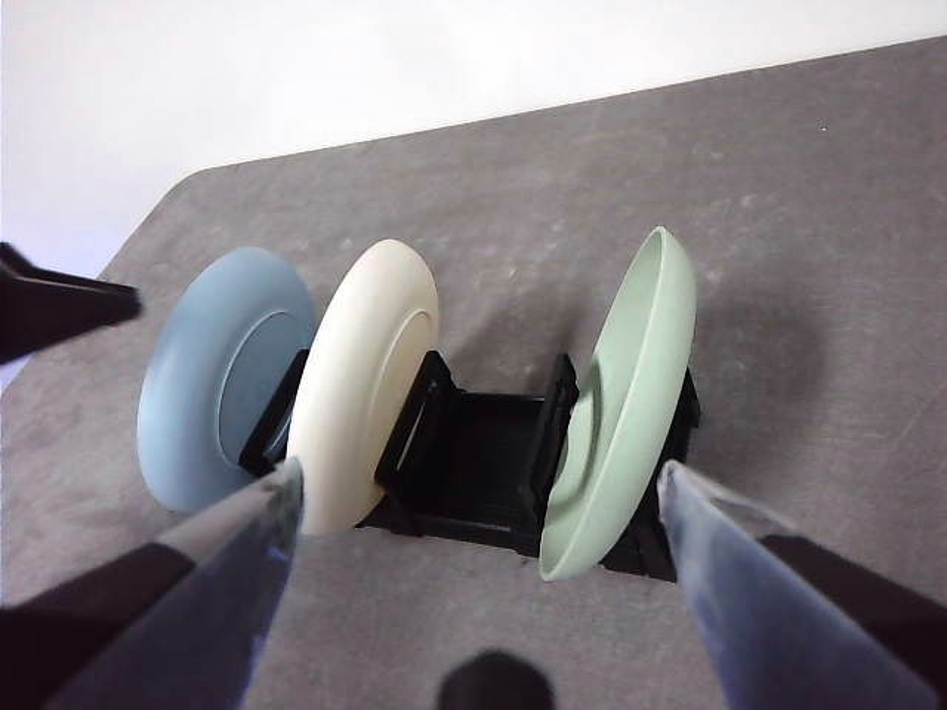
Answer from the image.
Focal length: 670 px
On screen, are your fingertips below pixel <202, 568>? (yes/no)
no

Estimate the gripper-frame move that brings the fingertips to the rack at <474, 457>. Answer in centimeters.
left: 0.7cm; down: 17.9cm; forward: 31.7cm

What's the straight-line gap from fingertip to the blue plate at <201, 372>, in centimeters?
33.9cm

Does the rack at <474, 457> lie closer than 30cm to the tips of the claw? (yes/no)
no

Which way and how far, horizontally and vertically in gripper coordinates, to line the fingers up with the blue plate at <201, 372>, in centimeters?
left: 17.8cm; down: 9.1cm

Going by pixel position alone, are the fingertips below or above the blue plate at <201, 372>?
below

